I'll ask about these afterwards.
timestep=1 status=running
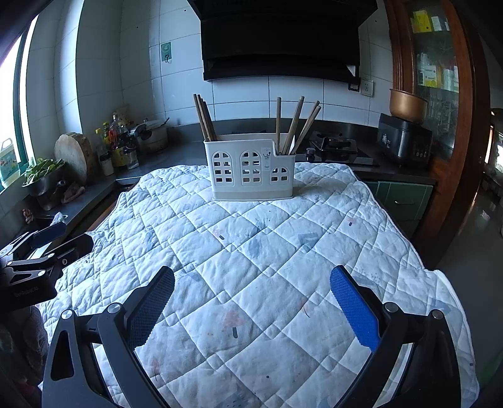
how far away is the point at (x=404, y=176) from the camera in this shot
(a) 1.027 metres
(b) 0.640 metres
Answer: b
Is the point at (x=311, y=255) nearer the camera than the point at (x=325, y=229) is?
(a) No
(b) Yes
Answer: b
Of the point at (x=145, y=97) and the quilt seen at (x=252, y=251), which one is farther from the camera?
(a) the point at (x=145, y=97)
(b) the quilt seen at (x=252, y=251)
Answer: a
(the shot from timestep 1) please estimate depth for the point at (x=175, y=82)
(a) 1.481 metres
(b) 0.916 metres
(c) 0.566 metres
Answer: b
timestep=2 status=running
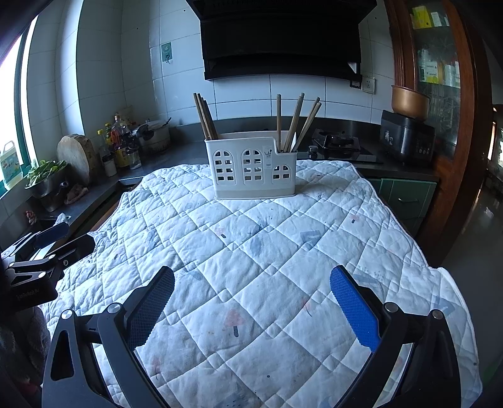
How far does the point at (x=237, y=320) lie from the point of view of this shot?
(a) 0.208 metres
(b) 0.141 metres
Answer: a
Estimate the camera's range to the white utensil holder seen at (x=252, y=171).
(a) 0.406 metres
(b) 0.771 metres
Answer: a
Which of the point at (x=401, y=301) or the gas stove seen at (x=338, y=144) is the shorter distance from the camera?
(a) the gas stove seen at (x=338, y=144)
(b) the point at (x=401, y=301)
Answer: b
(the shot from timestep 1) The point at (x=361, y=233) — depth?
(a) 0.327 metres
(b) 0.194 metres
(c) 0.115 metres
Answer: a
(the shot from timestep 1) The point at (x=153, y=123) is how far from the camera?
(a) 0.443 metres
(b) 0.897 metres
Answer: b
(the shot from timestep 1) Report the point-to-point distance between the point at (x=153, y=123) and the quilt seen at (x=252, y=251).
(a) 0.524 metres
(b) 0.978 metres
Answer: b
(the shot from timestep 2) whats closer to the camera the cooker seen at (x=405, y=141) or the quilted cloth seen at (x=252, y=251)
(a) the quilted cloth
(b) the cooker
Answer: a
